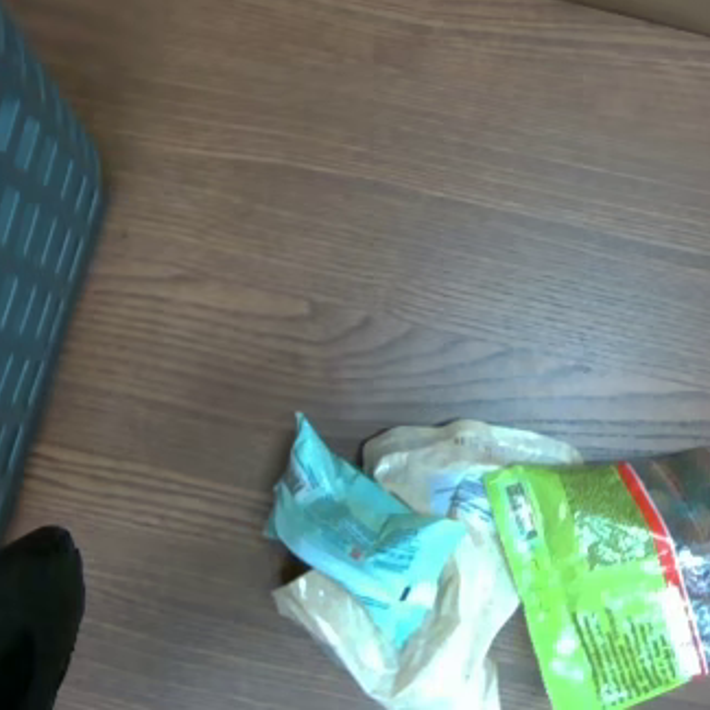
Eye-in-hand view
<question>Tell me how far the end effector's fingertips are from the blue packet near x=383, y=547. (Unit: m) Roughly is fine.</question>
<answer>0.29 m.</answer>
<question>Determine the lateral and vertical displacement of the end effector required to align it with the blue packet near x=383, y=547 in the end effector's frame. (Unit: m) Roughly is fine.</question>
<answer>0.03 m left, 0.20 m down.</answer>
